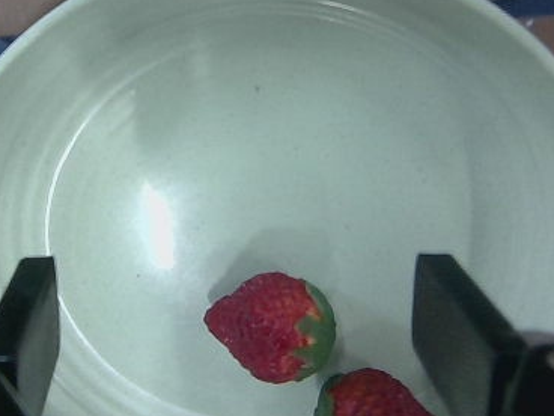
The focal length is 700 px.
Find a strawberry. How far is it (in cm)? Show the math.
Location: (274, 323)
Edge pixels: (239, 286), (319, 366)
Span in the image = √((319 - 239)² + (366 - 286)²) = 113 px
Actual span ≈ 3.2 cm
Depth = focal length · actual span / span in the image = 700 · 3.2 / 113 = 19.8 cm
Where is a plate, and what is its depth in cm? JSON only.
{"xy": [318, 112], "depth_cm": 20.3}
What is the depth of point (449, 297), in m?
0.128
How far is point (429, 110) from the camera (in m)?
0.199
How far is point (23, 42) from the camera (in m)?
0.178
